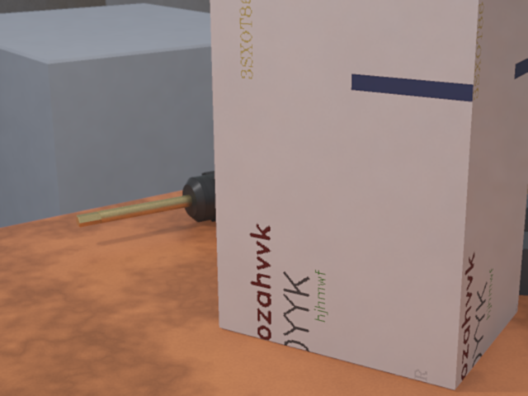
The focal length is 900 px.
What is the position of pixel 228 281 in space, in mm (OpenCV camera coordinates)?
(-12, 29, 311)

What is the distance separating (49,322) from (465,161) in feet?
0.531

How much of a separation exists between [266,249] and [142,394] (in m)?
0.062

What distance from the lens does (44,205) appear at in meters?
1.364

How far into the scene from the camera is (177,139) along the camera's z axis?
1.405 m

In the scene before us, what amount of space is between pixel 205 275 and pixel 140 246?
47mm

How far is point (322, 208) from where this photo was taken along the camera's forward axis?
0.928ft

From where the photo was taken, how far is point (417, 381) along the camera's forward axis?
0.925ft

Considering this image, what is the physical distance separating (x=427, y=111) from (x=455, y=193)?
2.5 cm

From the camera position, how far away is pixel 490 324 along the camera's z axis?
0.981 ft

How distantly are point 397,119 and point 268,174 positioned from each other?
4.9 centimetres

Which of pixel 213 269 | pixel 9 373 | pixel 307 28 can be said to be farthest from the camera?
pixel 213 269

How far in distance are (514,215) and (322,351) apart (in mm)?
79

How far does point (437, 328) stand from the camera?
27.3 cm

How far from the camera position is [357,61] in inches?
10.36

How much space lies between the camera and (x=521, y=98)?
0.954 ft

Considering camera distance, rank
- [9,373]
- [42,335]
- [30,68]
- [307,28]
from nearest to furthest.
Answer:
[307,28]
[9,373]
[42,335]
[30,68]

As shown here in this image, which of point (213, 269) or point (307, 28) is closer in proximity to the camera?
point (307, 28)

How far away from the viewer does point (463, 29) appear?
244 mm

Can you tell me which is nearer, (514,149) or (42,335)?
(514,149)

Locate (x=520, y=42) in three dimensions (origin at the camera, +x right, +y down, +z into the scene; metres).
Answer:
(0.080, -0.048, 0.280)

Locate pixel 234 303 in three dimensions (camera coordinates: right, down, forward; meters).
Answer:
(-0.010, 0.036, 0.312)
